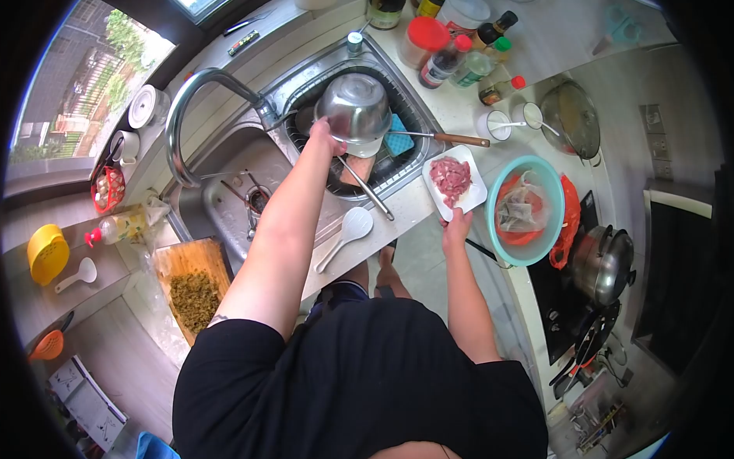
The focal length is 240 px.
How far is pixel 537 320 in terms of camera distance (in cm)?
72.0

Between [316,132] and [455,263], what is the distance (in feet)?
1.317

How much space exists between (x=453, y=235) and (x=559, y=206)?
0.371 m

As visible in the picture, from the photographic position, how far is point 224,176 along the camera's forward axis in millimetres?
716

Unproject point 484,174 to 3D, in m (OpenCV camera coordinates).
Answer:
(0.315, -0.146, 0.576)

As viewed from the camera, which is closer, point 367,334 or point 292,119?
point 367,334

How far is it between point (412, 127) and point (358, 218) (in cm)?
29.4

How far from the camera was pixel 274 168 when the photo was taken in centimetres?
73.3

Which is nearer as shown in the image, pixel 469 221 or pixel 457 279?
pixel 457 279

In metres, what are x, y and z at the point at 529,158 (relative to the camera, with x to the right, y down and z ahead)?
(0.425, -0.183, 0.498)

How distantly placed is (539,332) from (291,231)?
102.1cm

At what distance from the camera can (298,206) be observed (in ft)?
1.127

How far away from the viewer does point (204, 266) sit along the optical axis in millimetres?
555

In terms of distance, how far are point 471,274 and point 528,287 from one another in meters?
0.430

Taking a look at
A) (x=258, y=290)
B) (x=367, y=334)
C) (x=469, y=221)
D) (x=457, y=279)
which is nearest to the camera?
(x=258, y=290)

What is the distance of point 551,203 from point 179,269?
3.641 ft

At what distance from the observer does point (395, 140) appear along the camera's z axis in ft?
2.035

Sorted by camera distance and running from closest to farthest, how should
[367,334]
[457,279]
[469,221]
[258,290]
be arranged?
[258,290] < [367,334] < [457,279] < [469,221]

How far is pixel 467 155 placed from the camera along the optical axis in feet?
1.846

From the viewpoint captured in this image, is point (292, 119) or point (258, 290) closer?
point (258, 290)

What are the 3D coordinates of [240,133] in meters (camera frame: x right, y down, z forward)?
(-0.421, -0.318, 0.671)

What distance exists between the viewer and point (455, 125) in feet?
1.830

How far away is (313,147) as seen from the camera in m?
0.425
